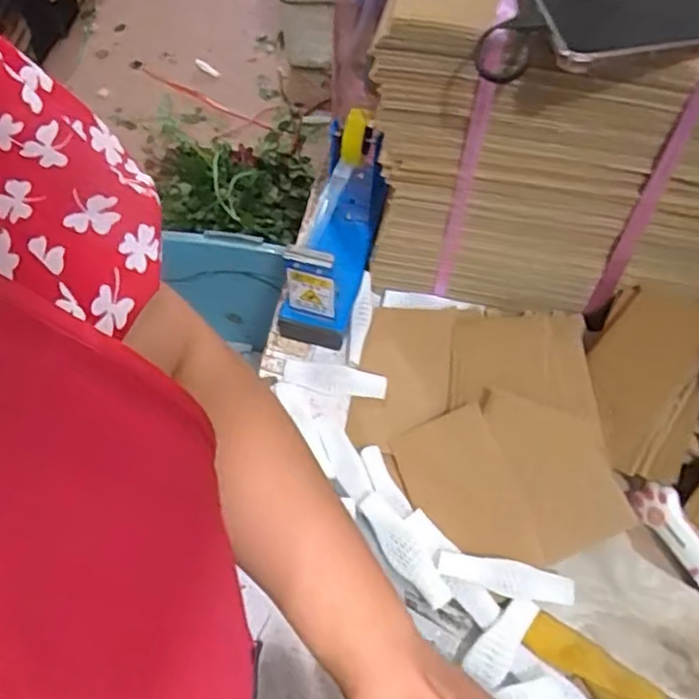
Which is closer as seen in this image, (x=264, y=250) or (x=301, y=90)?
(x=264, y=250)

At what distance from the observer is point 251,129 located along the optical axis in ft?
7.762

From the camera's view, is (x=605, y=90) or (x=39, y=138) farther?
(x=605, y=90)

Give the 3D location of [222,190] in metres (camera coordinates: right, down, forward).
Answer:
(-0.357, -0.448, 1.887)

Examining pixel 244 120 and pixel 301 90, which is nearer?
pixel 244 120

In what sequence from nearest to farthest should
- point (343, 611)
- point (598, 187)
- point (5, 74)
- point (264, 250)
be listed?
point (5, 74) → point (343, 611) → point (598, 187) → point (264, 250)

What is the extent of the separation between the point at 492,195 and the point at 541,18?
15.9 cm

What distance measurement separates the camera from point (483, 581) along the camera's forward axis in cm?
50.3

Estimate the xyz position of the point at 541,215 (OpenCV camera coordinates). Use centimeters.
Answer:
(15.2, -10.8, 55.1)

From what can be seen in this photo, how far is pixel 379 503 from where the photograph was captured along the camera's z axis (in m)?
0.542

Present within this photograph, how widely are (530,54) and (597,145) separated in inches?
3.52

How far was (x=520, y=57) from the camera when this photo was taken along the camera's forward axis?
0.437 meters

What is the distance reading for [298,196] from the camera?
191.9 cm

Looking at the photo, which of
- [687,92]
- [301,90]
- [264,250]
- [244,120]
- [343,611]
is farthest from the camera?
[301,90]

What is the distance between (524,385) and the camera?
56.3 centimetres

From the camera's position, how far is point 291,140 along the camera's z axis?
2.306 metres

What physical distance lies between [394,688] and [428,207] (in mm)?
359

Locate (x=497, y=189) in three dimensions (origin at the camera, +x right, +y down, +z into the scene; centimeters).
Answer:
(11.5, -12.5, 53.5)

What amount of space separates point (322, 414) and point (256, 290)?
86.7cm

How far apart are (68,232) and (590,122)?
371 mm

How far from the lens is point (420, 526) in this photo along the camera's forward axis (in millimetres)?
530

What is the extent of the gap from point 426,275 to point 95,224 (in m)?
0.438

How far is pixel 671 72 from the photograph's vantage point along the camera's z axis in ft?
1.377
